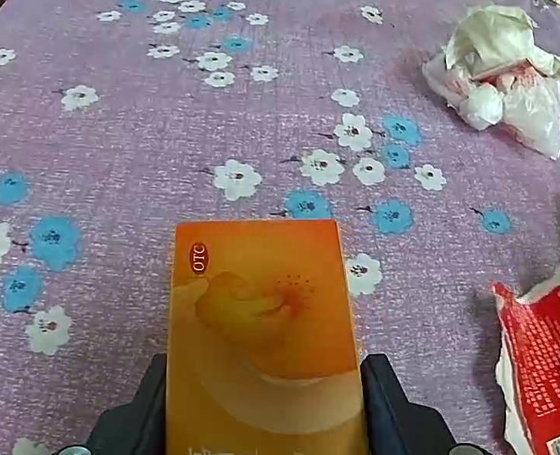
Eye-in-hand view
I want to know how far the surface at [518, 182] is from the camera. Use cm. Its depth is about 25.8 centimetres.
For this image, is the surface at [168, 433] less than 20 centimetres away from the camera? Yes.
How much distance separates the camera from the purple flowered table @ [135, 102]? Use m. Estimated at 0.256 metres.
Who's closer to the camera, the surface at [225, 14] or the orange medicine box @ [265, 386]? Closer: the orange medicine box @ [265, 386]
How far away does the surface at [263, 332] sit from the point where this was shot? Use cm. 11.1 centimetres from the camera.
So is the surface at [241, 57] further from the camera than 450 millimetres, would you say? No.
